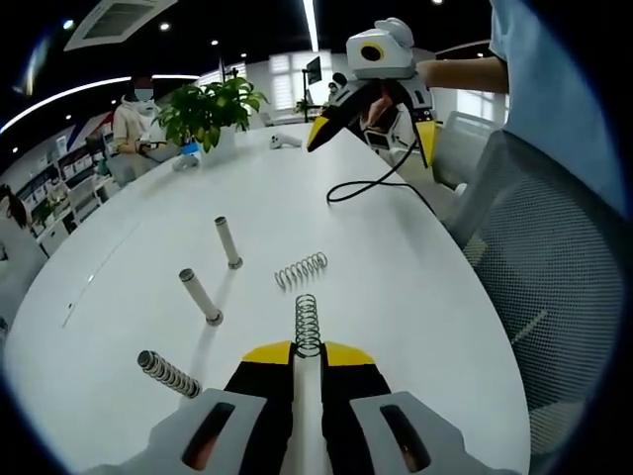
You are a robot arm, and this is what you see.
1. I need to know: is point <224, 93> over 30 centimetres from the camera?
yes
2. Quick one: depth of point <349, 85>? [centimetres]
22 centimetres or so.
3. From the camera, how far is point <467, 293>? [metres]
Maybe 0.16 metres.
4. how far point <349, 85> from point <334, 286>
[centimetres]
Just about 25 centimetres.
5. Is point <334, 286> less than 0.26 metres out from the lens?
yes
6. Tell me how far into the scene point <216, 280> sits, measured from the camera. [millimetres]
203 millimetres from the camera.
